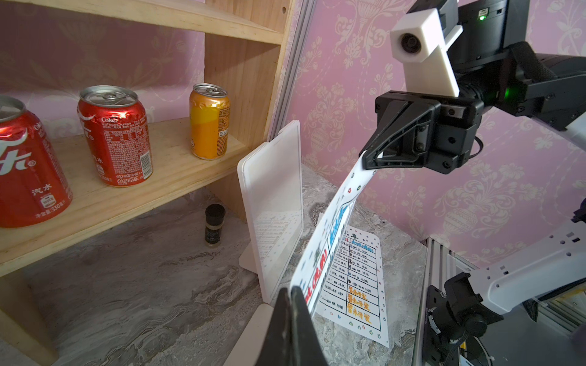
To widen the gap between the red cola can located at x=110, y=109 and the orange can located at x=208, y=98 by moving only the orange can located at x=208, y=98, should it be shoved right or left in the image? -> Right
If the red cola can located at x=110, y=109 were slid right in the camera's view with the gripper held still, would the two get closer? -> Yes
